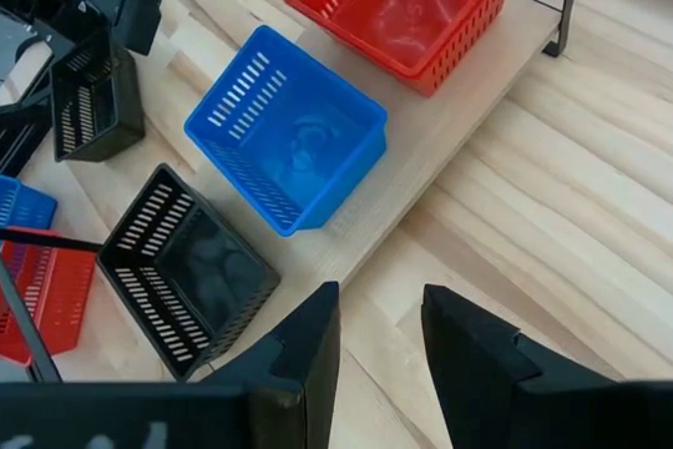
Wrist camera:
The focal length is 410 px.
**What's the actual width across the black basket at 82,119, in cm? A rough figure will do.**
Approximately 12cm.

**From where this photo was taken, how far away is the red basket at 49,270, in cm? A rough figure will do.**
Its depth is about 46cm.

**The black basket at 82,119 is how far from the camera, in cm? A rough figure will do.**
Maybe 55cm.

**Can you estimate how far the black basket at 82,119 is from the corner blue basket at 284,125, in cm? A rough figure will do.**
It's about 35cm.

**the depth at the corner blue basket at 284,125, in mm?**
About 376mm.

